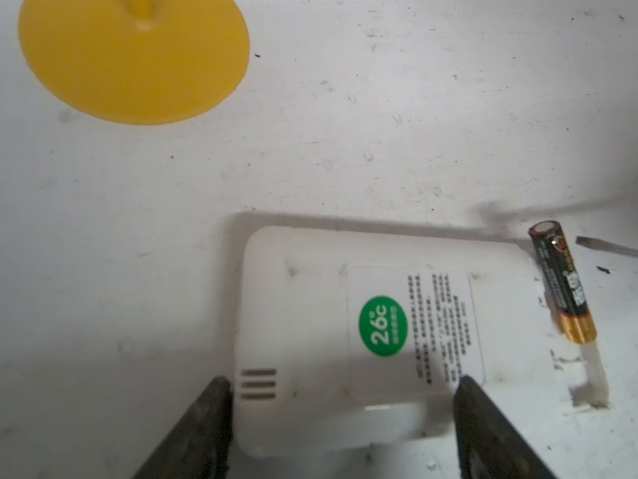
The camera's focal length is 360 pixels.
A horizontal scan of the image sees the black-and-gold battery located at (x=561, y=282) before the white remote control. At which edge, left or right, does the scan finish? left
If the black-and-gold battery located at (x=561, y=282) and the white remote control swapped places, would the black-and-gold battery located at (x=561, y=282) end up farther right in the picture? no
